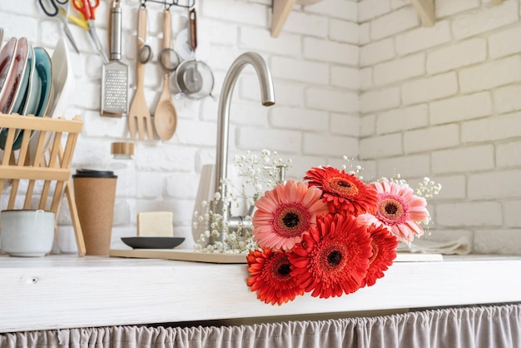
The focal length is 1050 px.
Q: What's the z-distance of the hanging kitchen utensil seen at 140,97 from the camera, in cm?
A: It's about 214.2 centimeters away.
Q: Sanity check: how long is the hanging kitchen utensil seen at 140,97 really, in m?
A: I make the hanging kitchen utensil seen at 140,97 about 0.273 meters.
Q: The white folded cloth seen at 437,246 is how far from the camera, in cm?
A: The camera is 207.7 centimeters from the white folded cloth seen at 437,246.
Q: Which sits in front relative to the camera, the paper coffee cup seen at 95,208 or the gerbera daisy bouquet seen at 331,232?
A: The gerbera daisy bouquet is closer to the camera.
